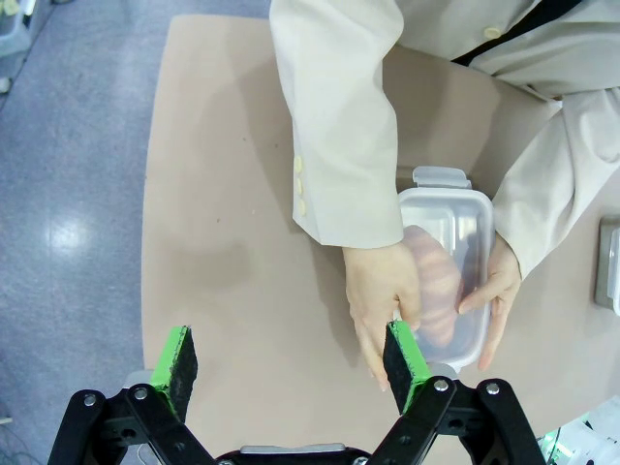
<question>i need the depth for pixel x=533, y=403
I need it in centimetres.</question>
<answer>Approx. 47.0 cm.</answer>
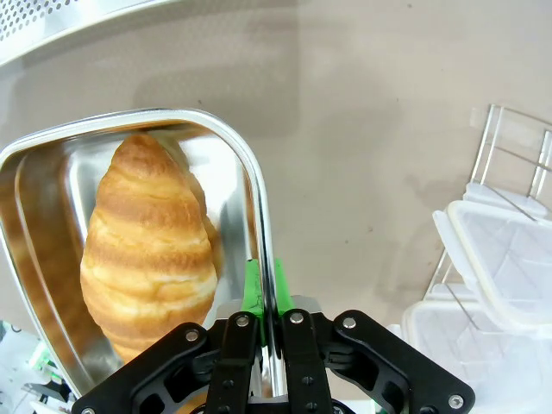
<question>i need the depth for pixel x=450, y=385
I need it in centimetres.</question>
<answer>Approx. 6.9 cm.</answer>
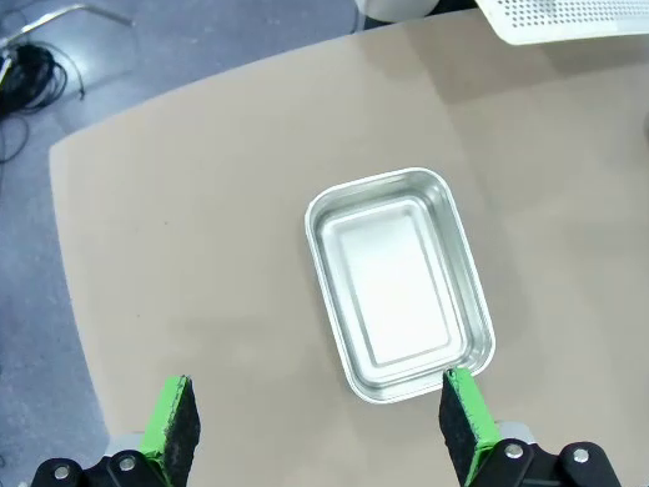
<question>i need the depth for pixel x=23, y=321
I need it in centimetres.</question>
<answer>Approx. 132.0 cm.</answer>
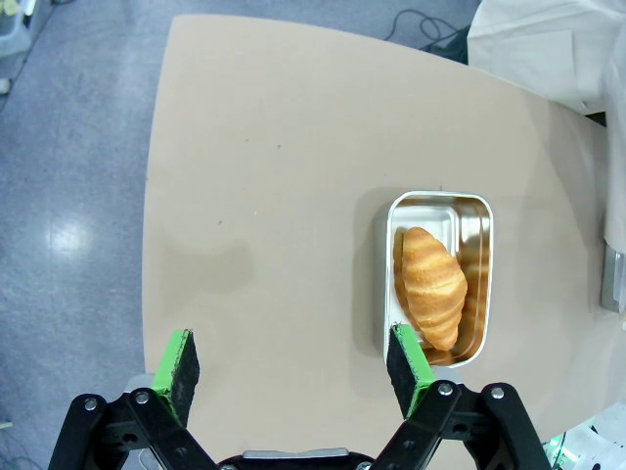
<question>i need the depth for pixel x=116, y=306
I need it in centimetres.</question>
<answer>Approx. 109.7 cm.</answer>
